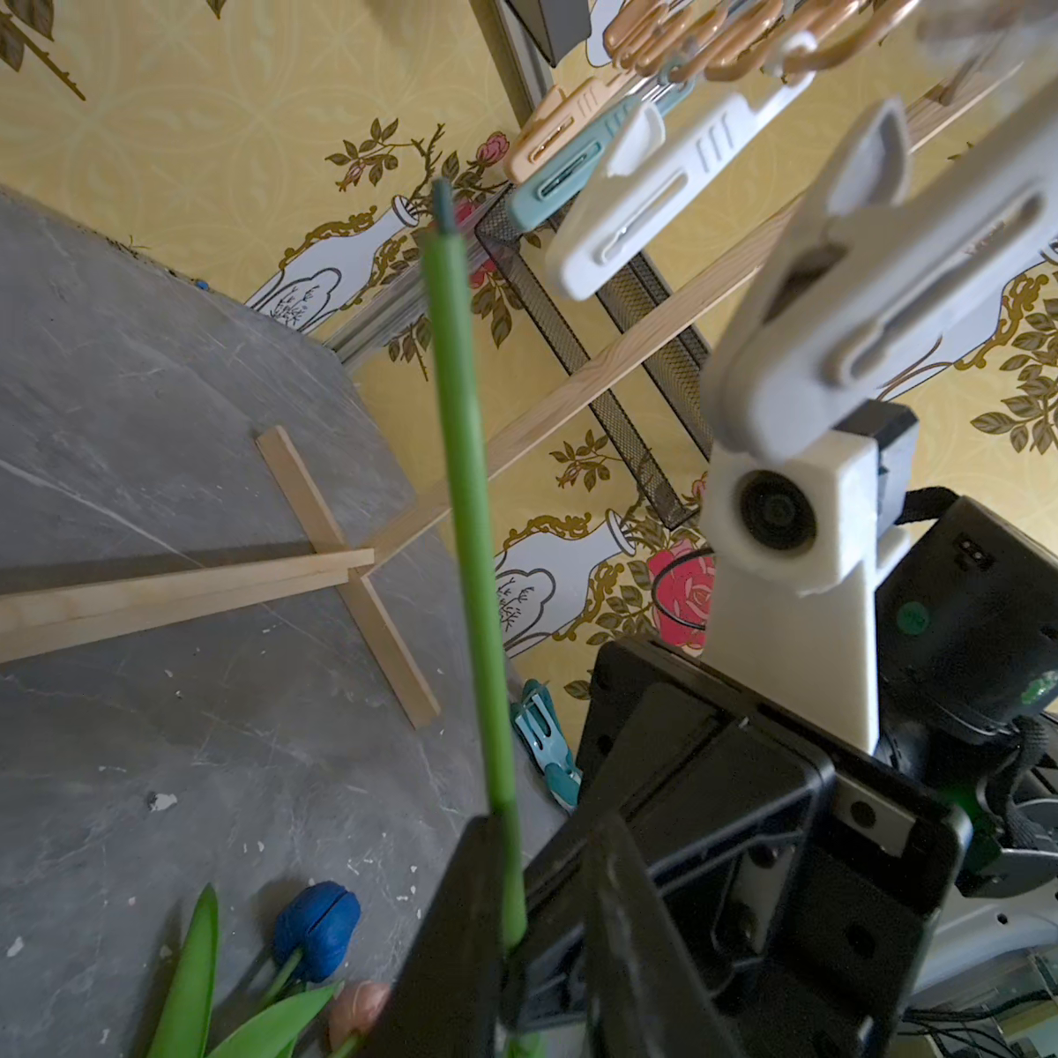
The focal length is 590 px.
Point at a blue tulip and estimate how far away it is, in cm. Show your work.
Location: (322, 916)
Edges: (278, 916), (348, 943)
Apparent size = sqrt((348 - 278)^2 + (943 - 916)^2) = 75 px
True size: about 3.6 cm
Depth = focal length * true size / apparent size = 590 * 3.6 / 75 = 28.3 cm
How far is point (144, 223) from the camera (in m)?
0.54
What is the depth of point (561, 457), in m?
0.81
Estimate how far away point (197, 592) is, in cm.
30.8
